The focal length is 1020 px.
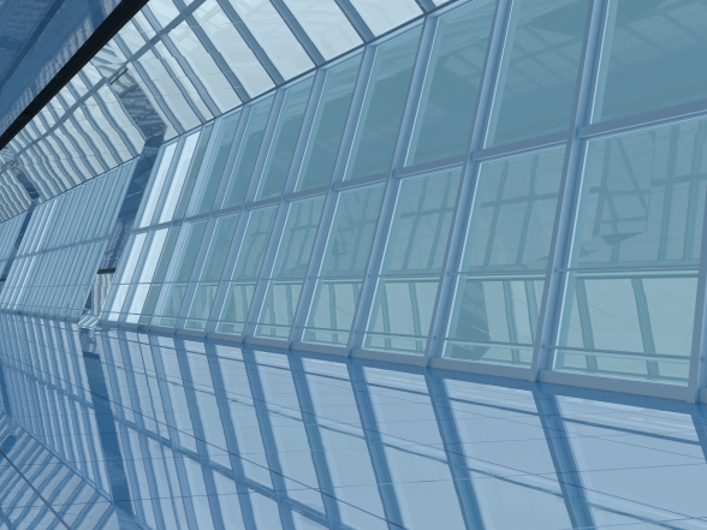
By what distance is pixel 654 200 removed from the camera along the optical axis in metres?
46.0

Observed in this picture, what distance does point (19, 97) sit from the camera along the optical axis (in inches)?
633

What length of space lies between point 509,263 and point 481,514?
36784 mm

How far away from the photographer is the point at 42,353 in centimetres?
1360

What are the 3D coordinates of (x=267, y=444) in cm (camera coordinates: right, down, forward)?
(-44, 84, 572)

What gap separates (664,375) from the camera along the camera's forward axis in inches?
1785

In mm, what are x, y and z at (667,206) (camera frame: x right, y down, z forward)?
(13507, -2560, 46315)

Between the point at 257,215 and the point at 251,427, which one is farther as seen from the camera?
the point at 257,215

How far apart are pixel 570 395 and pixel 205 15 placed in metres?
5.75

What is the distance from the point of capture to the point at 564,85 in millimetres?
44350

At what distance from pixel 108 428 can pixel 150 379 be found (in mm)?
3563

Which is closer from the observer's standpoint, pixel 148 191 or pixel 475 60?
pixel 148 191

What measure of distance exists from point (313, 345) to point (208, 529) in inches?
437

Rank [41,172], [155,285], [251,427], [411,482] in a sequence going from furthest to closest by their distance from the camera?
[155,285], [41,172], [251,427], [411,482]

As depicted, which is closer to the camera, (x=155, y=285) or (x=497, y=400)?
(x=497, y=400)

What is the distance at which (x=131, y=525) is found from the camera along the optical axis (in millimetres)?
3744

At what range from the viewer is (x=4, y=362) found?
11901mm

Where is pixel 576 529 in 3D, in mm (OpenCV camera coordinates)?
(710, 792, 3811)

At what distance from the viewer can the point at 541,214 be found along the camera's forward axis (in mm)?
41941

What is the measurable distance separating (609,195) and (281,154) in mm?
14851

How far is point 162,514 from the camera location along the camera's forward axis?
3925 millimetres

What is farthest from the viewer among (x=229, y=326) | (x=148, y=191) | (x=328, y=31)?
(x=229, y=326)

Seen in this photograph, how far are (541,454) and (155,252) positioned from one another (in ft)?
61.0
